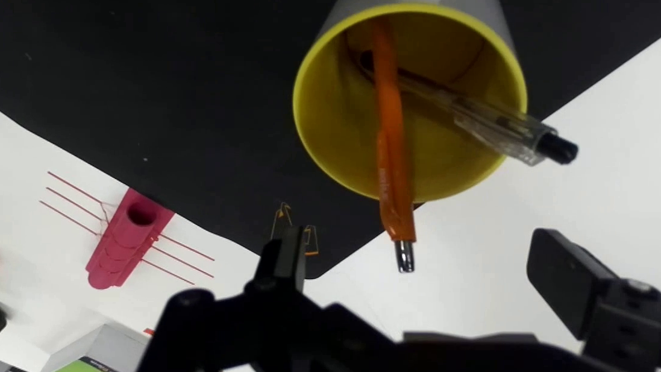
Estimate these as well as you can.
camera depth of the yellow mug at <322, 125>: 17.3 centimeters
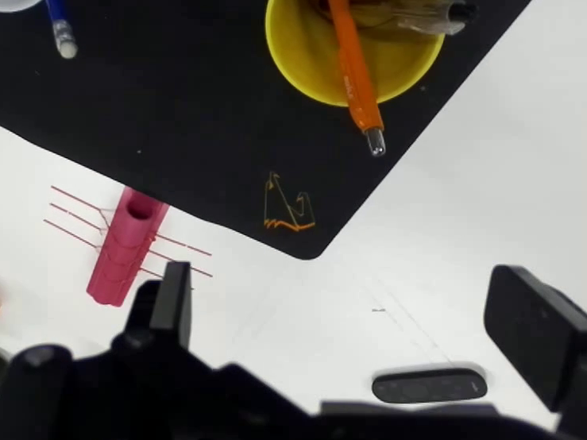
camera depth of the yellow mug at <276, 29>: 26.6 centimeters
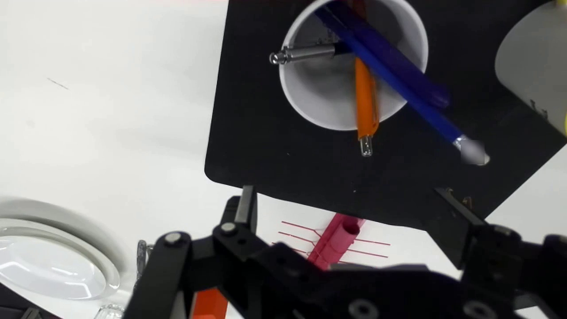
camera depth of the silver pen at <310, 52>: 18.8 centimeters
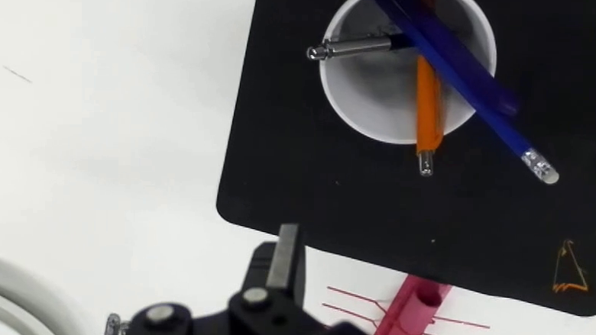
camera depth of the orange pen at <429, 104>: 27.6 centimeters
